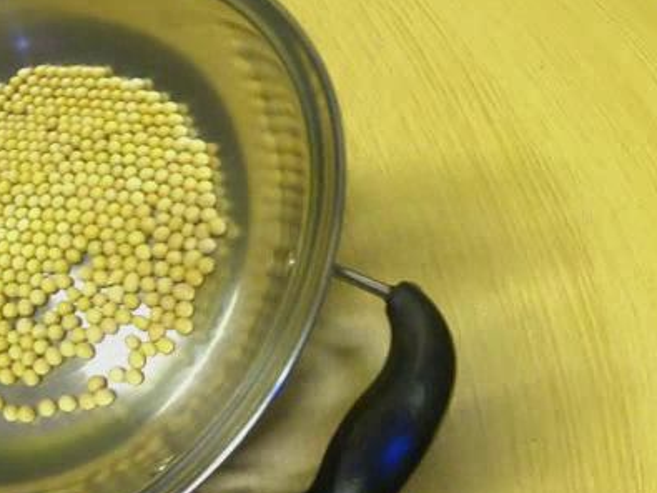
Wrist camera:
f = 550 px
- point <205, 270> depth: 0.18 m
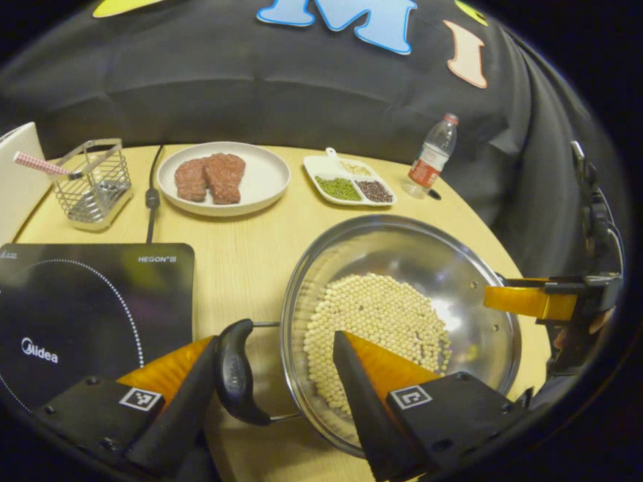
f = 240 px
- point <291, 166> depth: 0.44 m
